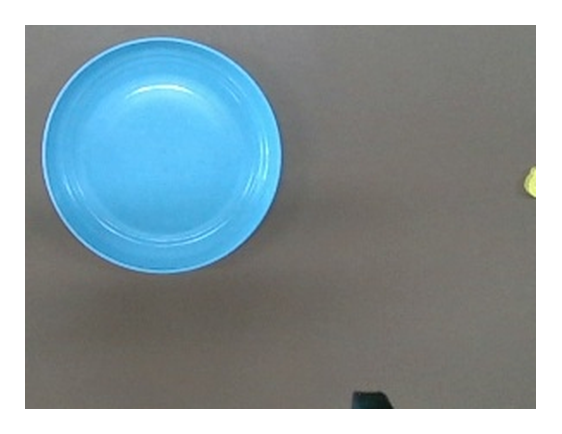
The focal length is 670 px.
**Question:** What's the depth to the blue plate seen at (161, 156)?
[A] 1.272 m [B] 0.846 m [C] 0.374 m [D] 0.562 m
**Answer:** D

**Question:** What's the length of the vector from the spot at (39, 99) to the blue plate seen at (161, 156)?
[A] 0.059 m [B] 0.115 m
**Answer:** B

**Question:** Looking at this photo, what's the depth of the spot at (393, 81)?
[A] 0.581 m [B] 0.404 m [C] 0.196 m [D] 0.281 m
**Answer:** A

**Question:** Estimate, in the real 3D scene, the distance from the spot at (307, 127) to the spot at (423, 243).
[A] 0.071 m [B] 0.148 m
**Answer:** B

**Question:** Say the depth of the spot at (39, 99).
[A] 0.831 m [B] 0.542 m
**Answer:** B

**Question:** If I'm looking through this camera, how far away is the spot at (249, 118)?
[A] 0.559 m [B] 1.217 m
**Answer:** A

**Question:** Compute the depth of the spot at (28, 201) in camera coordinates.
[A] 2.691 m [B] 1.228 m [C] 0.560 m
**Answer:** C

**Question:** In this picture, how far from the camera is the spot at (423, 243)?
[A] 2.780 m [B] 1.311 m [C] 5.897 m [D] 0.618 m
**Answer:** D

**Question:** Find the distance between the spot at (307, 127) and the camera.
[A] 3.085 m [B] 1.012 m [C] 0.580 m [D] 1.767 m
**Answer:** C

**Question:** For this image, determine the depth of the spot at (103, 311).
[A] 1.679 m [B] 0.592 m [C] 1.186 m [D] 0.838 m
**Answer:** B

